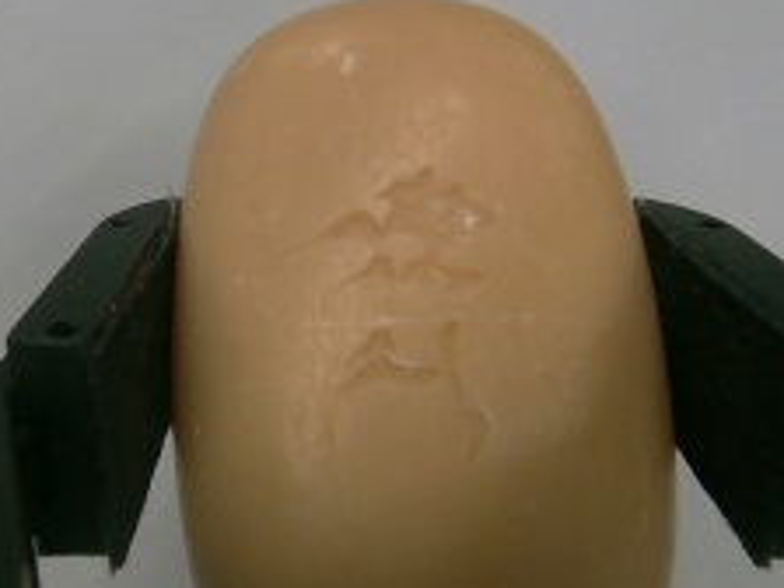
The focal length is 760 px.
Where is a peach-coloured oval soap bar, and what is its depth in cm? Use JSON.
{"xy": [425, 411], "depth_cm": 7.0}
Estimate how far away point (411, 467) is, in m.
0.069
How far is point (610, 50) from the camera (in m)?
0.189
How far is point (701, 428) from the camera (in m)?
0.080
